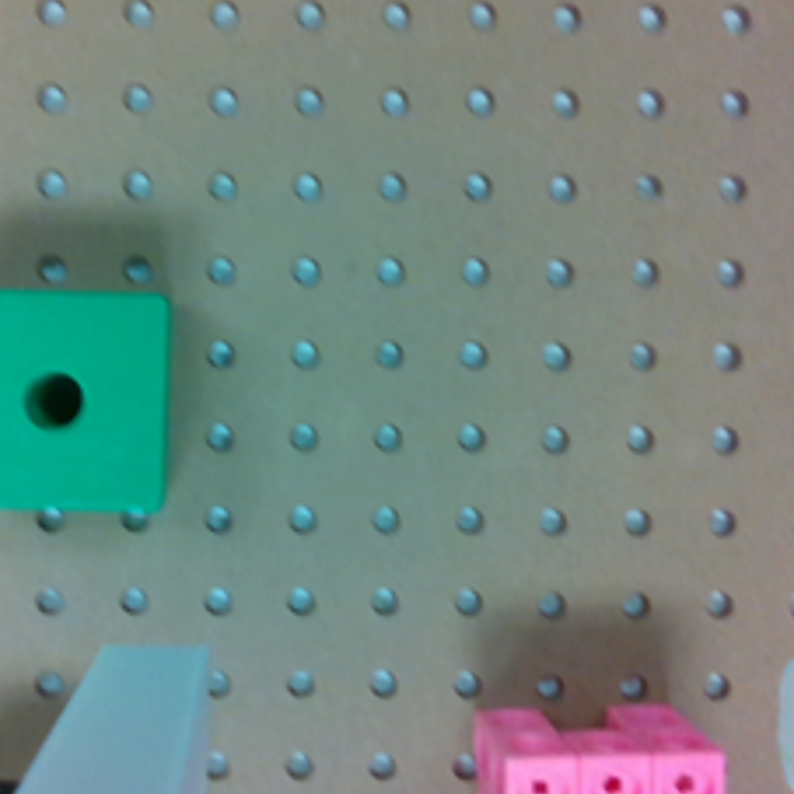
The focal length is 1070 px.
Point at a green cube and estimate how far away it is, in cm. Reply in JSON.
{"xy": [54, 421], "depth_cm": 30.4}
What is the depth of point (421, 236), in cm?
32.1
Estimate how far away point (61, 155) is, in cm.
31.9
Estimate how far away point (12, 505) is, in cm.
29.2
